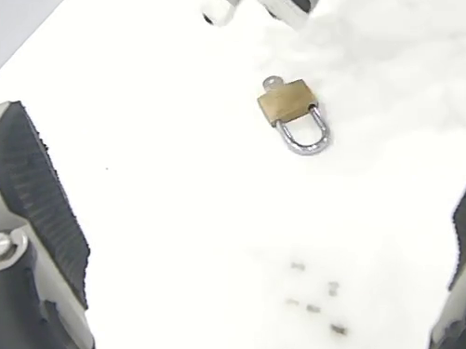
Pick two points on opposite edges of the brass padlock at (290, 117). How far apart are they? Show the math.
Actual size ≈ 4.2 cm
Edge pixels: (276, 129), (316, 98)
Size in the image = sqrt((316 - 276)^2 + (129 - 98)^2) = 51 px
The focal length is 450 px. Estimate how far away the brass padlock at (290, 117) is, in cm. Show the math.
Distance from the camera = focal length * actual size / size in the image = 450 * 4.2 / 51 = 37.1 cm
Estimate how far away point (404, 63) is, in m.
0.40
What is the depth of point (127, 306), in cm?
28.8
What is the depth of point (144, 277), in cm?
30.1
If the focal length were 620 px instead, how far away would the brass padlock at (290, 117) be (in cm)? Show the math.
Distance from the camera = focal length * actual size / size in the image = 620 * 4.2 / 51 = 51.1 cm
